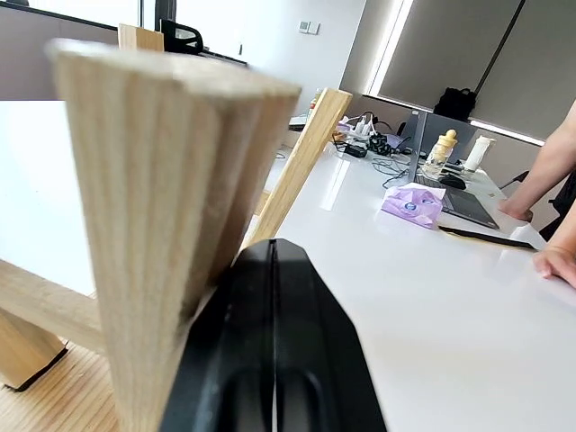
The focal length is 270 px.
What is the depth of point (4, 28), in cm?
103.4
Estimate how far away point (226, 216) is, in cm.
6.1
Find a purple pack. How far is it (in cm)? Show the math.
Position in the image: (412, 202)
Opposite edges: (407, 221), (417, 184)
Apparent span = sqrt((417 - 407)**2 + (221 - 184)**2) = 38 px
Real span ~ 9.0 cm
Distance from the camera = focal length * real span / apparent span = 270 * 9.0 / 38 = 63.9 cm
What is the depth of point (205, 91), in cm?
4.3
